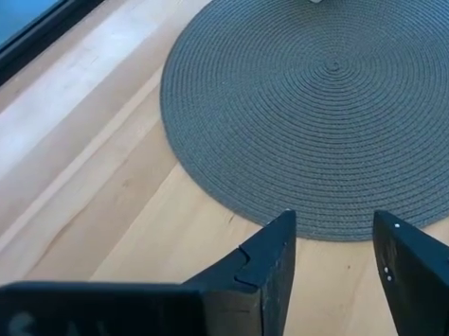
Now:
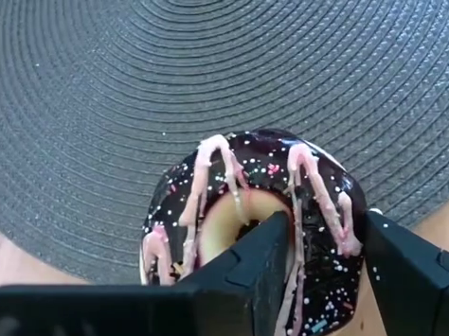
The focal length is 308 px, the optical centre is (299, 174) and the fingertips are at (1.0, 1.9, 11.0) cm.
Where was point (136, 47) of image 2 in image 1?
[280, 96]
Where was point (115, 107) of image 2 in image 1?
[258, 122]
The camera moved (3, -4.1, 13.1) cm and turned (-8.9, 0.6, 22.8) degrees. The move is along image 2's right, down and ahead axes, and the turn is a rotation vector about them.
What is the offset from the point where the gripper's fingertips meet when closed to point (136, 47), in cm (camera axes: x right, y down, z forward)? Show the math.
Match in image 1: (280, 96)
Lens distortion: small
Corrected for the turn = (280, 96) rotated by (8.9, -0.6, -22.8) degrees = (236, 59)
Disparity in x = 236 − 136 = 100 px
Pixels from centre = 236 − 299 = -63 px
Depth = (focal length × move right − pixels from centre × move ahead) ÷ disparity = (308 × 3 − (-63) × 13.1) ÷ 100 = (924 − (-825.3)) ÷ 100 = 1749.3 ÷ 100 = 17.5 cm
Right of the camera = (x − centre x) × depth ÷ focal length = (136 − 299) × 17.5 ÷ 308 = -9.3 cm
Down from the camera = (y − centre y) × depth ÷ focal length = (47 − 174) × 17.5 ÷ 308 = -7.2 cm
Offset = (right, down, depth) − fingertips = (-9.3, -7.2, 17.5) − (1.0, 1.9, 11.0) = (-10.3, -9.1, 6.5) cm
Between the fingers? no
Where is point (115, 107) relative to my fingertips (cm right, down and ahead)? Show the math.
Match in image 1: (258, 122)
Lens distortion: small
Corrected for the turn = (258, 122) rotated by (8.9, -0.6, -22.8) degrees = (226, 94)
Disparity in x = 226 − 115 = 111 px
Pixels from centre = 226 − 299 = -73 px
Depth = (focal length × move right − pixels from centre × move ahead) ÷ disparity = (308 × 3 − (-73) × 13.1) ÷ 111 = (924 − (-956.3)) ÷ 111 = 1880.3 ÷ 111 = 16.9 cm
Right of the camera = (x − centre x) × depth ÷ focal length = (115 − 299) × 16.9 ÷ 308 = -10.1 cm
Down from the camera = (y − centre y) × depth ÷ focal length = (107 − 174) × 16.9 ÷ 308 = -3.7 cm
Offset = (right, down, depth) − fingertips = (-10.1, -3.7, 16.9) − (1.0, 1.9, 11.0) = (-11.1, -5.6, 5.9) cm
Between the fingers? no
